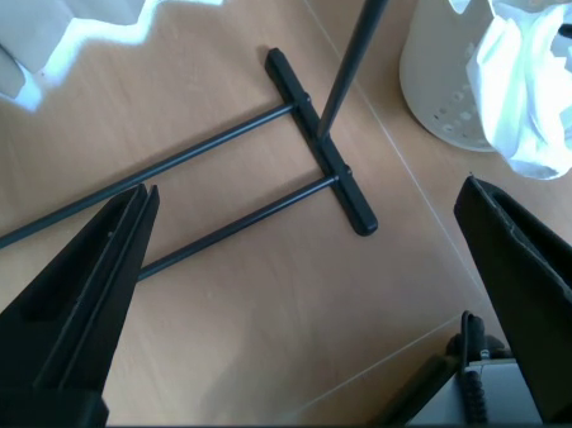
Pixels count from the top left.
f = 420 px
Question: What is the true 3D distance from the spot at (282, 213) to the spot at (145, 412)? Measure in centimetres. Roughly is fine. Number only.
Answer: 43

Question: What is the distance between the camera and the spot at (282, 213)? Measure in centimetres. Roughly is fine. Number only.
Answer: 79

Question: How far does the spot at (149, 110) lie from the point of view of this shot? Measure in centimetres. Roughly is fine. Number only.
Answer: 81

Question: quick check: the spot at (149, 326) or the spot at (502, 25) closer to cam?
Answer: spot at (502, 25)

